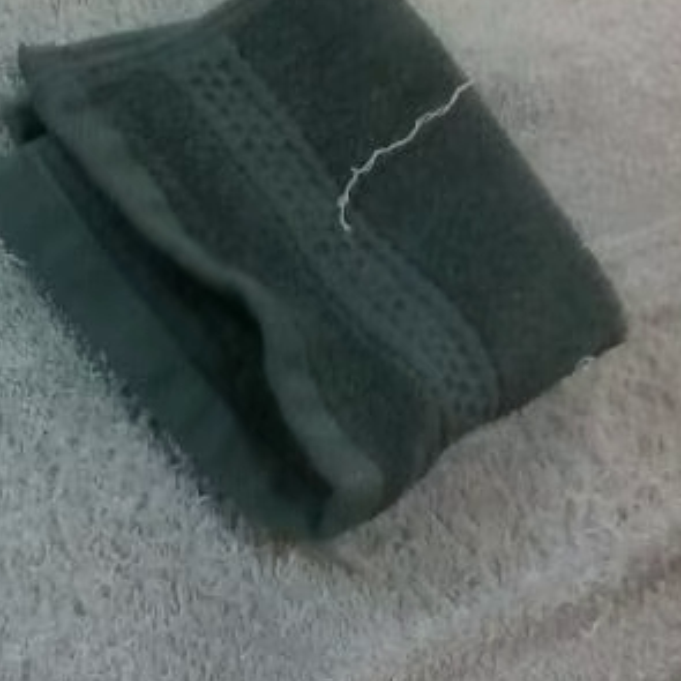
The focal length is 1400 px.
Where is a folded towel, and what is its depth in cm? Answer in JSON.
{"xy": [319, 238], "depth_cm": 34.0}
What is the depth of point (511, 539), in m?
0.36
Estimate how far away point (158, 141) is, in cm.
33.6
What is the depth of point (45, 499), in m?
0.30
